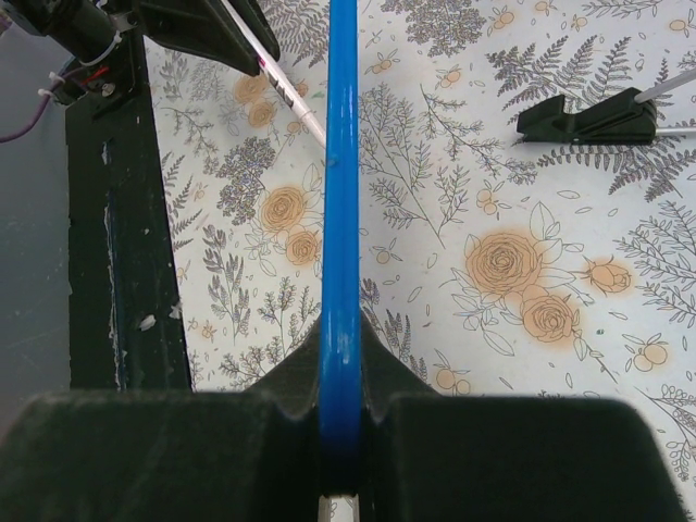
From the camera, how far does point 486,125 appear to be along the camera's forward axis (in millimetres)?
293

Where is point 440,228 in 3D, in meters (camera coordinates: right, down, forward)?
(0.061, -0.024, 0.280)

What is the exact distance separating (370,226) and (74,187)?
35.6 centimetres

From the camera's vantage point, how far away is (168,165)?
1.347 ft

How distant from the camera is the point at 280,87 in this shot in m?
0.249

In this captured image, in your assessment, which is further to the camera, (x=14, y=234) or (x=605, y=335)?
(x=14, y=234)

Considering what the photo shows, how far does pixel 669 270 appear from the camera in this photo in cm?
22.3

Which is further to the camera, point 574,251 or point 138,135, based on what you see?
point 138,135

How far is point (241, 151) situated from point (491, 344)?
0.866 feet

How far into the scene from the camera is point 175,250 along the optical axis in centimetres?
36.7

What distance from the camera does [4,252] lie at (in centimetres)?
46.9

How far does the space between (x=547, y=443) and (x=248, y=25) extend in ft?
0.897

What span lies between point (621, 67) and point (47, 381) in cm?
50.9

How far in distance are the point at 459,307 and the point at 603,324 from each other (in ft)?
0.250

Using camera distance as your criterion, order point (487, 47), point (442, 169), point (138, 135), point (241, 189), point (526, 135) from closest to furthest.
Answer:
point (526, 135) → point (442, 169) → point (487, 47) → point (241, 189) → point (138, 135)

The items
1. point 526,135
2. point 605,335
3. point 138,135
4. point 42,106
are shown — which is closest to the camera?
point 605,335

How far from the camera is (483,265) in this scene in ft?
0.858

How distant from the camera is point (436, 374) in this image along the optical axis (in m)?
0.250

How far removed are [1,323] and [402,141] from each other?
1.425 feet

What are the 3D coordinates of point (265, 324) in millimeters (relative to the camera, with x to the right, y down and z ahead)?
(-59, 42, 307)

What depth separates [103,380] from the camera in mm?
349

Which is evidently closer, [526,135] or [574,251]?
[574,251]

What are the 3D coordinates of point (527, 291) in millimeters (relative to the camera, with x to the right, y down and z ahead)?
(104, 15, 246)
